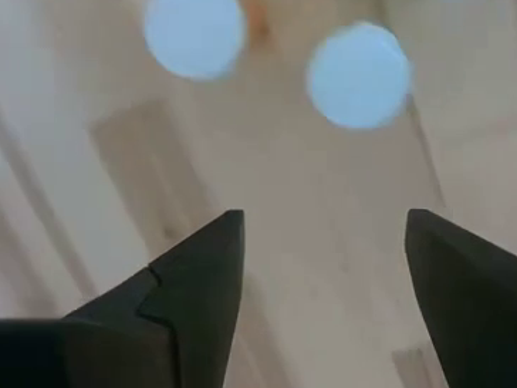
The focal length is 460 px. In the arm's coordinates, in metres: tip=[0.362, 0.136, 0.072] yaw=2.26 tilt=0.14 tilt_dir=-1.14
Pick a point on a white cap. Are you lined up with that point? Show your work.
White cap: pixel (358, 74)
Spot straight below the gripper: (338, 128)
Error right in the picture ≈ 0.005 m
Error up in the picture ≈ 0.032 m
Picture right, in the arm's axes = (cos(yaw), sin(yaw)) = (cos(2.26), sin(2.26)) = (-0.636, 0.772)
Picture up, in the arm's axes = (-sin(yaw), cos(yaw)) = (-0.772, -0.636)
Move = error right · picture right + error up · picture up = 0.005 · (-0.636, 0.772) + 0.032 · (-0.772, -0.636) = (-0.028, -0.016) m
Goal = tip + move = (0.362, 0.136) + (-0.028, -0.016) = (0.334, 0.120) m
Length of the move = √((-0.028)² + (-0.016)²) = 0.032 m
Lined up (within 0.02 m)? 0.032 ≥ 0.02, so no
